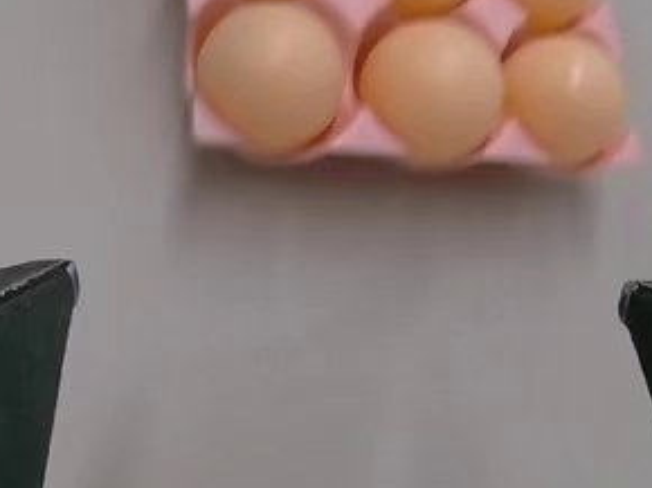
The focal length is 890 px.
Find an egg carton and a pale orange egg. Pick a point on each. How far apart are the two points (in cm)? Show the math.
Egg carton: at (354, 5), depth: about 24.4 cm
Pale orange egg: at (563, 84), depth: about 24.9 cm
Offset across the image: about 6.2 cm
Depth offset = 24.9 - 24.4 = 0.5 cm
Distance = sqrt(offset across the image^2 + depth offset^2) = sqrt(6.2^2 + 0.5^2) = 6.2 cm
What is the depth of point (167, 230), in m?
0.236
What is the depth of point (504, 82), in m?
0.256
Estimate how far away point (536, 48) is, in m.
0.259
